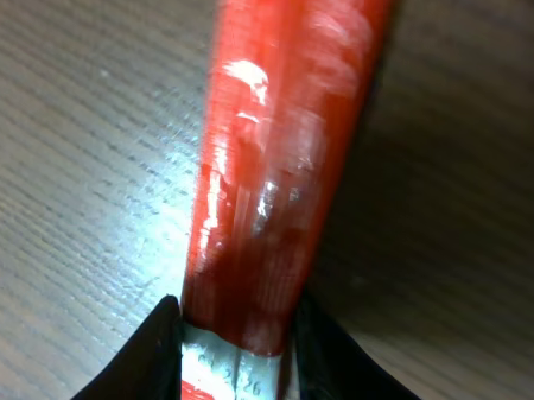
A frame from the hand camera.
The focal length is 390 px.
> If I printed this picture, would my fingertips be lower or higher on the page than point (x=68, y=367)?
higher
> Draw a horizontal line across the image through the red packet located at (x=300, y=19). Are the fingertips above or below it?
below
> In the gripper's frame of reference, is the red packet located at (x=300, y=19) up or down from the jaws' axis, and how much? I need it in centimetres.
up 6.9
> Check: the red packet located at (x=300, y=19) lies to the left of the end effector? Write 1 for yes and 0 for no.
0
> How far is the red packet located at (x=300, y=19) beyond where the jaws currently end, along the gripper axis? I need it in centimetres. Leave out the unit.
0.8
